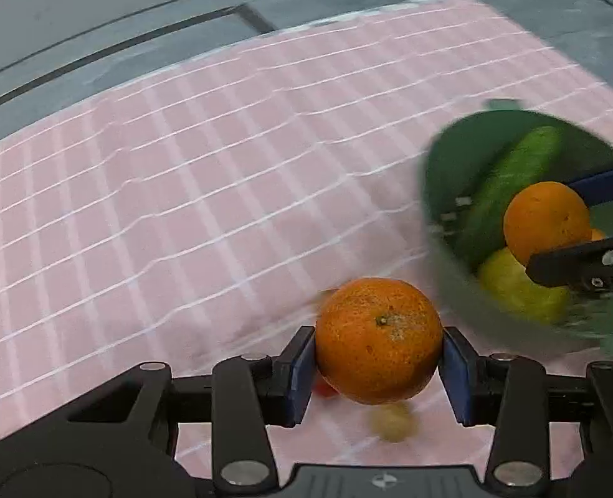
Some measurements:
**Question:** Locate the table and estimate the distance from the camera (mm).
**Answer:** column 132, row 198, 384 mm

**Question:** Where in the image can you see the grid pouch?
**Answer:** Not visible

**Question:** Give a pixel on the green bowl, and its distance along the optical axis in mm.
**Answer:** column 443, row 273, 267 mm

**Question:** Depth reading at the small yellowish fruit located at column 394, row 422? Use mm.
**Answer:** 254

